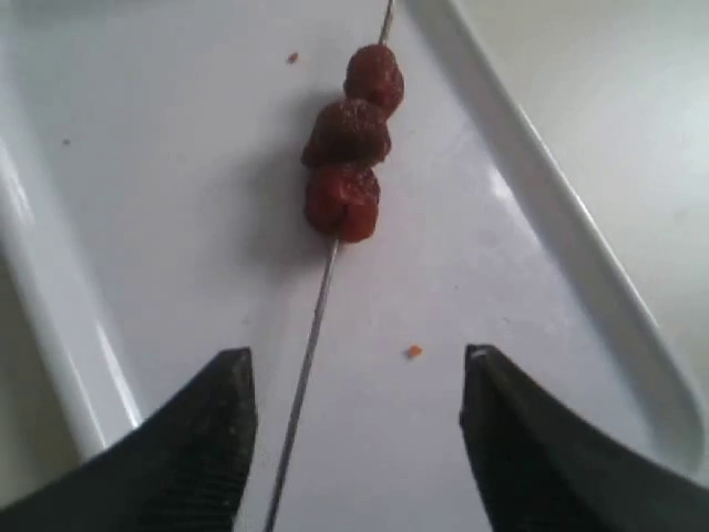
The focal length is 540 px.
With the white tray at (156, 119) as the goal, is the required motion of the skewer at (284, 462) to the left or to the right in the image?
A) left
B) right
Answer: A) left
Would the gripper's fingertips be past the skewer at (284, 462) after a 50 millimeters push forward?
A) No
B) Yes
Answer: B) Yes
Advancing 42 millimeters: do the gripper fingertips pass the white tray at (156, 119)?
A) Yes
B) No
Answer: B) No
